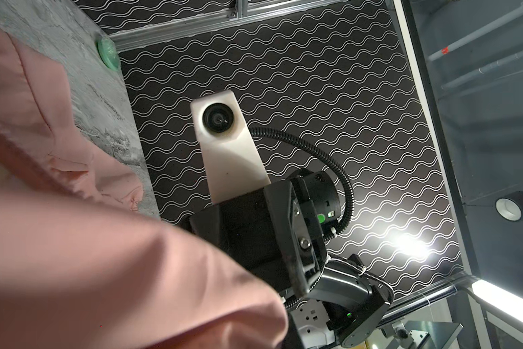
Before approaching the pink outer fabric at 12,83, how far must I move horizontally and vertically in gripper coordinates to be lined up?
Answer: Left by 258 mm, up by 49 mm
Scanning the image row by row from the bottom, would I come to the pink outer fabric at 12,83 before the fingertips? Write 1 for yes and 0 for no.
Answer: 0
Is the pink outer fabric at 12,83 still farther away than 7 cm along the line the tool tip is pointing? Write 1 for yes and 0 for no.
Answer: 1
